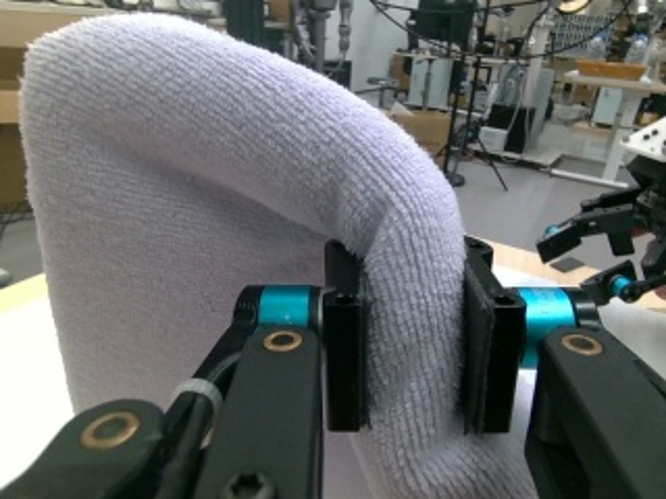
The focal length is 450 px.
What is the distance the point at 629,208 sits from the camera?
0.365 meters

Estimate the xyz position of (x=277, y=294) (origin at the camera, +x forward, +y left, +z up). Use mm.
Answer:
(84, 10, -8)

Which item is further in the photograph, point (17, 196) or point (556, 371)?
point (17, 196)

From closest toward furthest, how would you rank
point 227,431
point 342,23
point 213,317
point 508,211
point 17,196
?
point 227,431, point 213,317, point 17,196, point 508,211, point 342,23

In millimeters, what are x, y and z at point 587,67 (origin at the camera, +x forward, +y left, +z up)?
(2740, -1609, 1150)

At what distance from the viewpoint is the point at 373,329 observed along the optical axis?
0.270 ft

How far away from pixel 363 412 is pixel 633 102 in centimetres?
377.7

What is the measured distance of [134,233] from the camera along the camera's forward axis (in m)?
0.098

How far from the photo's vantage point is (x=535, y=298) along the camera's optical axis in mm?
81

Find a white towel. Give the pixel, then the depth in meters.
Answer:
(211, 208), 0.096 meters

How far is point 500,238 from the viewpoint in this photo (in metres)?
2.082

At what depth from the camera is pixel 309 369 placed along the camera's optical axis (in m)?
0.064

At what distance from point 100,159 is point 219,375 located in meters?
0.053

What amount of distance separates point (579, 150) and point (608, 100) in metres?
0.672

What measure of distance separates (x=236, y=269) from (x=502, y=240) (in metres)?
2.113

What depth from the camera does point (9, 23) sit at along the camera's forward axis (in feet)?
7.176

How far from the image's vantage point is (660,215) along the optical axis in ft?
1.109

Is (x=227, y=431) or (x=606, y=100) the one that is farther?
(x=606, y=100)
